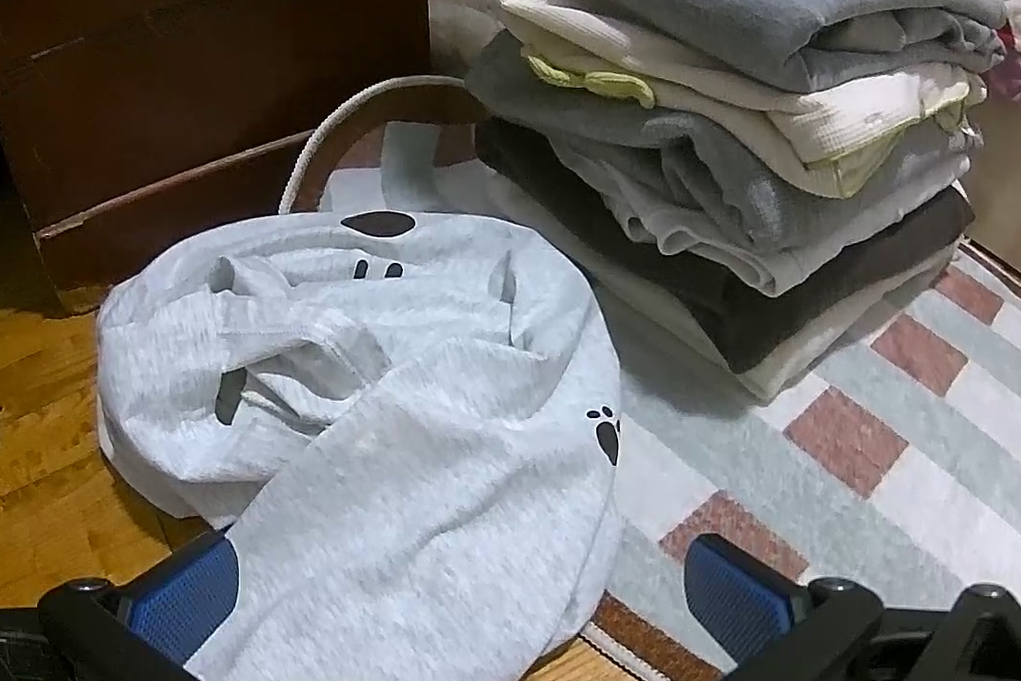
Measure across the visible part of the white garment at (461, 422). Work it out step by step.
Physical size ≈ 23.3 cm
Edges: (211, 519), (618, 363)
Size in pixels = √((618 − 211)² + (519 − 363)²) = 436 px
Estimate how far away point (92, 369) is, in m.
0.477
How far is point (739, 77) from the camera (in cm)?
31.1
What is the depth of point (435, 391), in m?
0.336
